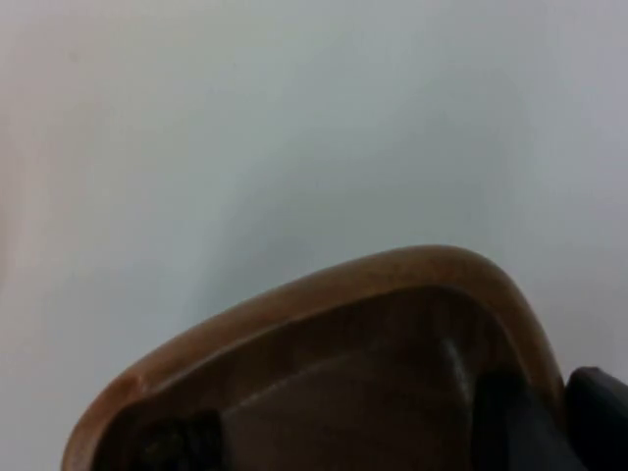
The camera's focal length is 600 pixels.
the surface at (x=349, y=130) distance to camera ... 10.1 in
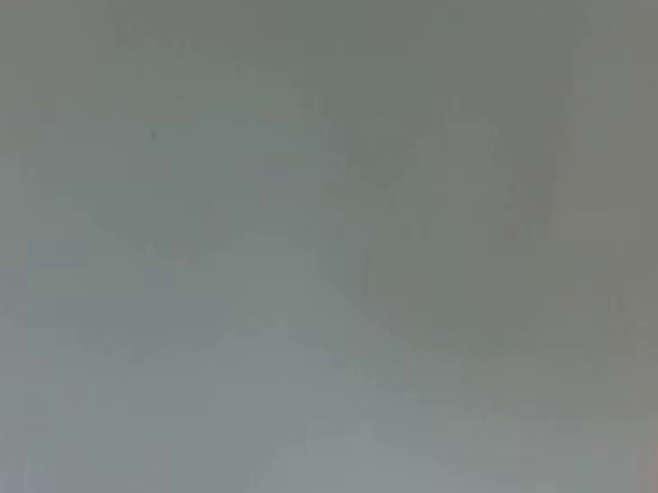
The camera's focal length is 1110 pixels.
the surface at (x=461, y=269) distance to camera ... 9.6 in
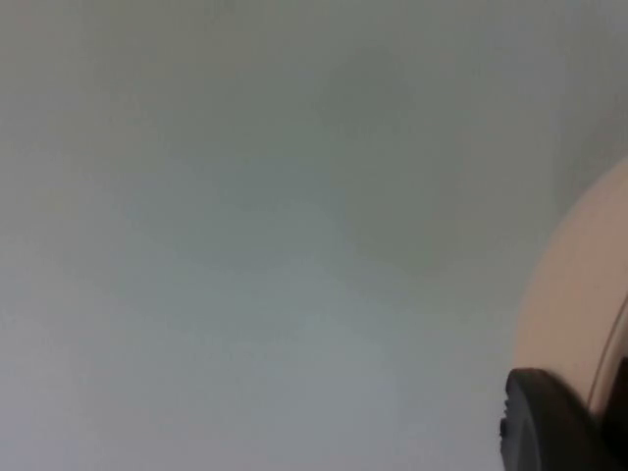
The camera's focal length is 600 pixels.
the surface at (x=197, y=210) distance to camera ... 9.2 in
